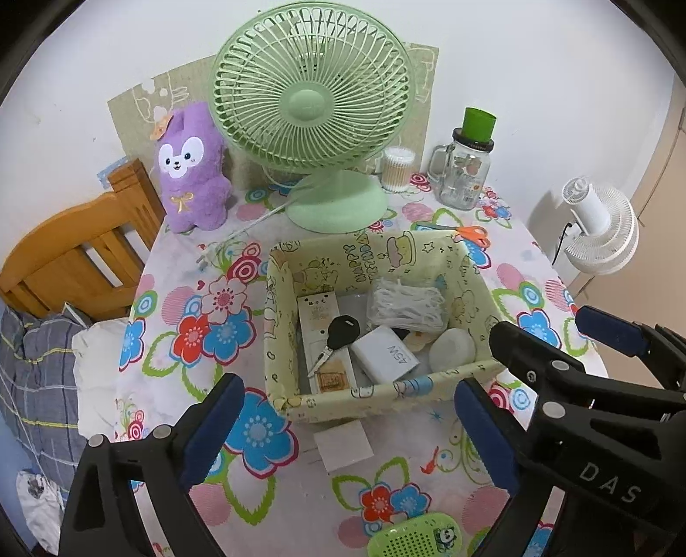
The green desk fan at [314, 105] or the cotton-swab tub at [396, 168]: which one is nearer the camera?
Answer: The green desk fan.
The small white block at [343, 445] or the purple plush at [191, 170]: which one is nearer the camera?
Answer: The small white block.
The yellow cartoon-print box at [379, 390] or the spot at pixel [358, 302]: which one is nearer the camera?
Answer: The yellow cartoon-print box at [379, 390].
